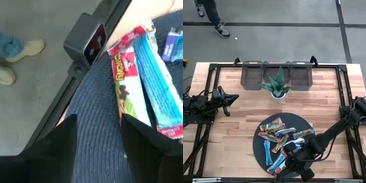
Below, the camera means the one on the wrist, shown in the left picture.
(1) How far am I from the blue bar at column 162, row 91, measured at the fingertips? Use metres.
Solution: 0.101 m
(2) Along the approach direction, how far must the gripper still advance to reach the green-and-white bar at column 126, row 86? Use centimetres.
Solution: 7.3 cm
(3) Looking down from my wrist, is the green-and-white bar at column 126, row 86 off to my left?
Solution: no
